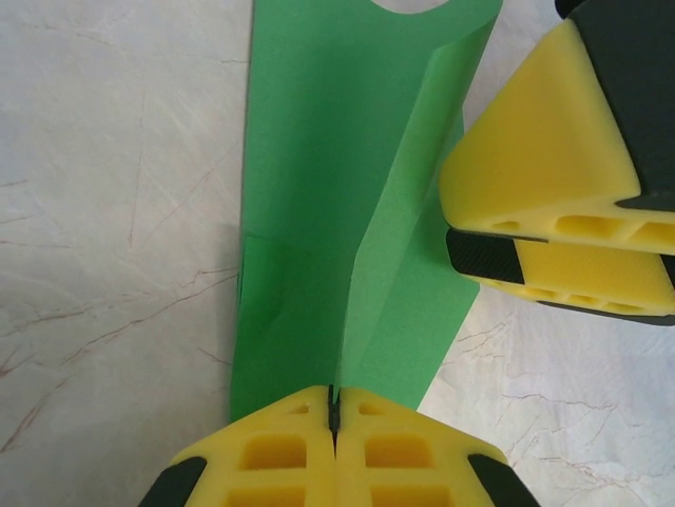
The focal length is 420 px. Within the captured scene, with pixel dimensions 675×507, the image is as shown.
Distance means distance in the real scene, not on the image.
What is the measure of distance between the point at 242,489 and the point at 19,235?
6.1 centimetres

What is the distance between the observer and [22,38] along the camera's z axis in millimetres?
82

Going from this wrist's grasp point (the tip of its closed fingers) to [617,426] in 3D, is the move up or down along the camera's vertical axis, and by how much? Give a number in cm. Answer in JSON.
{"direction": "down", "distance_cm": 5.3}

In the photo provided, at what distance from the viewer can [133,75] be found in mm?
94

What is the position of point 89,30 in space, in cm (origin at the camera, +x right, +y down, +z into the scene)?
(-5.3, -4.9, 9.0)

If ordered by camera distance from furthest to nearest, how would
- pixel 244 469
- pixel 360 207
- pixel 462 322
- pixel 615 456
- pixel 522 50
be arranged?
pixel 522 50 → pixel 615 456 → pixel 462 322 → pixel 360 207 → pixel 244 469

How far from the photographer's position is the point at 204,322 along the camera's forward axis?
0.093 meters

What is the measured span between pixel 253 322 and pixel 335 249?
3.1cm

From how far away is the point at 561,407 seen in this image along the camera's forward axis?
0.593 feet

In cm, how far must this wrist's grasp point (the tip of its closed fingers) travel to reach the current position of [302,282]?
3.4

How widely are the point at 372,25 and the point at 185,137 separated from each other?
8.3 cm

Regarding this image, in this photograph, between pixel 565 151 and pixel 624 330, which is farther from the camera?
pixel 624 330

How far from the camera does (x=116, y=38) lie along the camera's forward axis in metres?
0.093

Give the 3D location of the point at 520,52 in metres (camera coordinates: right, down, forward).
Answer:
(0.104, -0.111, 0.225)

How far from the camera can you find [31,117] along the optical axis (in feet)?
0.262

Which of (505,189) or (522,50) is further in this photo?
(522,50)

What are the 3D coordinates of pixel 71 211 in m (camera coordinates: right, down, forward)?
(-0.051, -0.009, 0.081)

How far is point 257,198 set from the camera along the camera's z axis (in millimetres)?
107

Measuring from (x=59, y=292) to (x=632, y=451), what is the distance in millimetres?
270

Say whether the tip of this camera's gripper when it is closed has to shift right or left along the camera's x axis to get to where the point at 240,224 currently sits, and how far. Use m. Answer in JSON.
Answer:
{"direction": "left", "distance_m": 0.023}

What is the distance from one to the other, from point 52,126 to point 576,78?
98 millimetres

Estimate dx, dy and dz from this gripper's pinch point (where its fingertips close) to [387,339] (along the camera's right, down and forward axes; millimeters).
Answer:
(16, -9, 34)

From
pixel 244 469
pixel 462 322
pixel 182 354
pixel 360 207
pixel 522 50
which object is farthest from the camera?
pixel 522 50

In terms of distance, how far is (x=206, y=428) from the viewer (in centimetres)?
8.9

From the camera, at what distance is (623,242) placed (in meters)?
0.077

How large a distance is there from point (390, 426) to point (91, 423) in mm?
56

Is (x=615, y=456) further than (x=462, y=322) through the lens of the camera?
Yes
